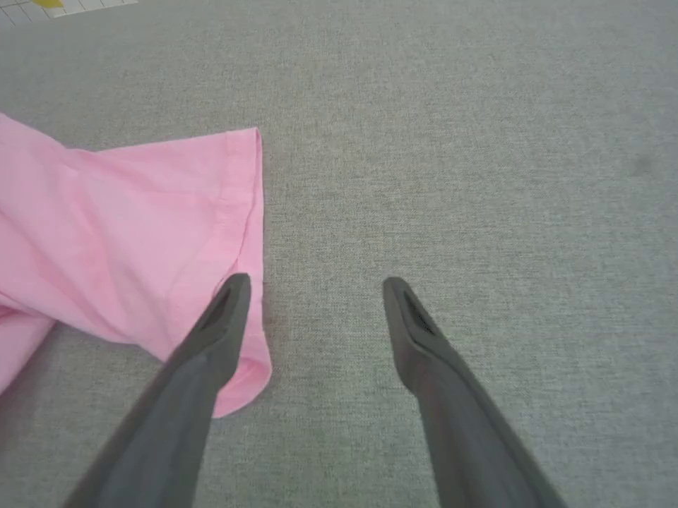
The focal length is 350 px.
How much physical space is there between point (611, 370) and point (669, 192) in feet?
0.342

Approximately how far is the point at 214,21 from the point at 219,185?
0.179 metres

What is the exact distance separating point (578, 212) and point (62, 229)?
9.91 inches

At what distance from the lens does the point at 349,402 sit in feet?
0.472

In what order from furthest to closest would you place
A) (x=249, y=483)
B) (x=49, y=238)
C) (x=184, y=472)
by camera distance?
(x=49, y=238), (x=249, y=483), (x=184, y=472)

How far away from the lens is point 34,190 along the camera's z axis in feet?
0.519

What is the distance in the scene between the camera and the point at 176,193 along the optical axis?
0.180 meters

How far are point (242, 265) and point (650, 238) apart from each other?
0.193 metres

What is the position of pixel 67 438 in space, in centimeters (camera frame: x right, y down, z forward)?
(-11.8, 8.1, 13.9)

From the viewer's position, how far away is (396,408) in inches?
5.62

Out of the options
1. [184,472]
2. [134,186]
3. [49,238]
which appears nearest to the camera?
[184,472]

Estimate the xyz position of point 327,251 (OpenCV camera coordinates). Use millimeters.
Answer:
(-5, -1, 171)

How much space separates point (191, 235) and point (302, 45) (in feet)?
0.545

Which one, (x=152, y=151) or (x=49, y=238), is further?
(x=152, y=151)

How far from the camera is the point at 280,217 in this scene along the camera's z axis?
17.9 cm

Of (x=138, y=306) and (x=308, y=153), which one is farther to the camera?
(x=308, y=153)

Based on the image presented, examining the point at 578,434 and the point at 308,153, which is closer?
the point at 578,434

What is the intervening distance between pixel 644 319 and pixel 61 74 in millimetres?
396

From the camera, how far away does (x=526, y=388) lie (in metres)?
0.146

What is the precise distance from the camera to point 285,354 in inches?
5.97

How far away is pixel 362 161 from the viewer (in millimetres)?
193

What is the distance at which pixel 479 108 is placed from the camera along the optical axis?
8.27 inches

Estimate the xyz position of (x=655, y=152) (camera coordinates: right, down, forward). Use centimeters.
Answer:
(17.0, -5.5, 19.8)
